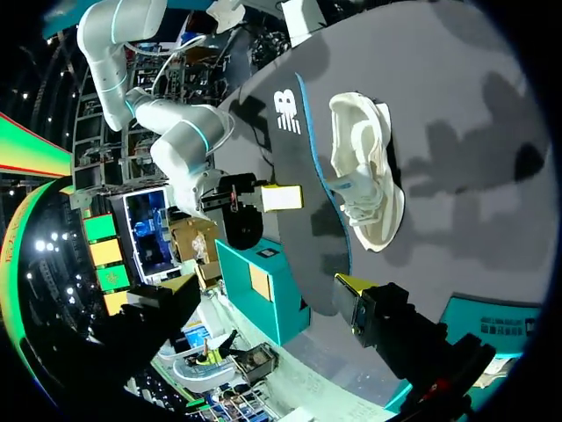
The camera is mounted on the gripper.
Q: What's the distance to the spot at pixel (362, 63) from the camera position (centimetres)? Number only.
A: 27
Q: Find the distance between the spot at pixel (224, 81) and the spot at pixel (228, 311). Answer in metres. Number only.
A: 4.58
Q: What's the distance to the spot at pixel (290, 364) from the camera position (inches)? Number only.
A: 88
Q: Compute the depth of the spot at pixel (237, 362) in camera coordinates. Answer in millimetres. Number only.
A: 2324
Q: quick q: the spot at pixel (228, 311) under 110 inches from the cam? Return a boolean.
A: False
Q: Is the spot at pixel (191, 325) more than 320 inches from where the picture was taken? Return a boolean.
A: False
